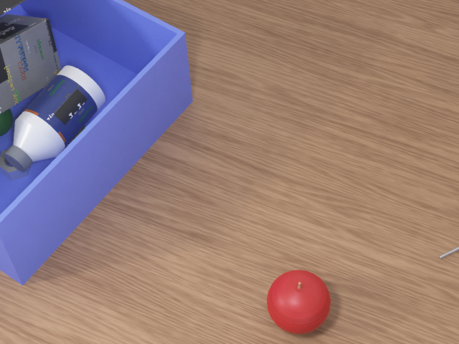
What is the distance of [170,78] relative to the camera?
41.91 inches

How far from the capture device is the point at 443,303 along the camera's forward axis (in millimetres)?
979

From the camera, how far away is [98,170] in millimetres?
1027

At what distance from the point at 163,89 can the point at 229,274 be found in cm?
22.1

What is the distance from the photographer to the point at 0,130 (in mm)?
1095

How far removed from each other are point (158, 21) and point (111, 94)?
136 mm

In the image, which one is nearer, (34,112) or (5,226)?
(5,226)

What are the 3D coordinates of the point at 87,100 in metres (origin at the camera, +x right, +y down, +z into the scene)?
(-0.159, -0.080, 1.064)

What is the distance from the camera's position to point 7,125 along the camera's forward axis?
109.7cm

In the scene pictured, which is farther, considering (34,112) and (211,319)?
(34,112)

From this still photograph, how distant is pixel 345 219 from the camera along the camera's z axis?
40.95 inches

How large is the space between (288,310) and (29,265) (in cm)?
28.0

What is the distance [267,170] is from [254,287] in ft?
0.48

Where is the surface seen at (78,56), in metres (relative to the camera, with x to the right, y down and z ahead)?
(-0.187, -0.143, 1.184)

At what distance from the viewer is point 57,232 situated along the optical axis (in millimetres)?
1016

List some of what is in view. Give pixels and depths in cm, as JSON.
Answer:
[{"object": "bottle", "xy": [54, 117], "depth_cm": 104.3}]

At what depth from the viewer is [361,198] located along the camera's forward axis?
3.462ft

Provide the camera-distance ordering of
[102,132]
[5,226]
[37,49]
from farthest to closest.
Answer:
[37,49] → [102,132] → [5,226]
